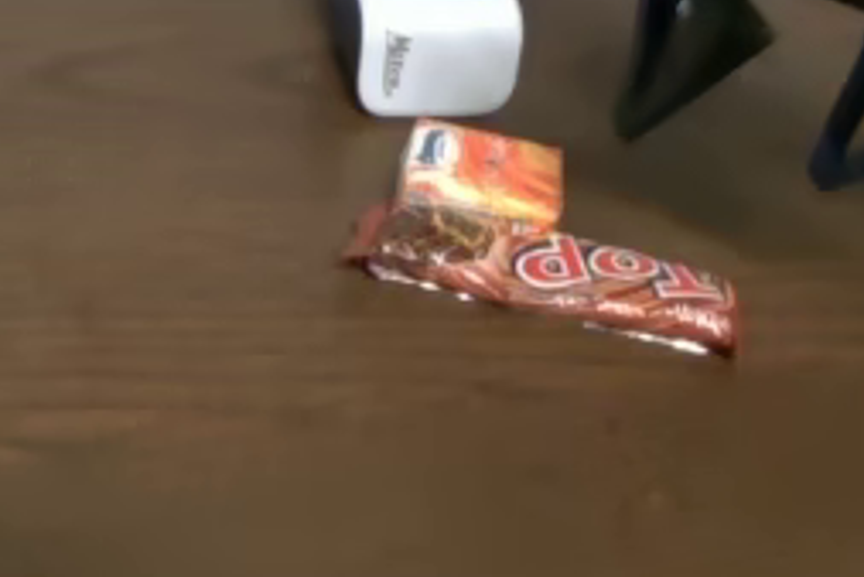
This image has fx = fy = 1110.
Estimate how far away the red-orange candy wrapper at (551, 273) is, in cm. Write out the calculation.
True span ≈ 16.8 cm
Edge pixels: (357, 229), (737, 316)
Span in pixels = √((737 − 357)² + (316 − 229)²) = 390 px
Distance from the camera = focal length × true span ÷ span in pixels = 1110 × 16.8 ÷ 390 = 47.8 cm
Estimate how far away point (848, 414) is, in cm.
45.5
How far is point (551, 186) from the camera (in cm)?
52.5
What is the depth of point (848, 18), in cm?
78.2
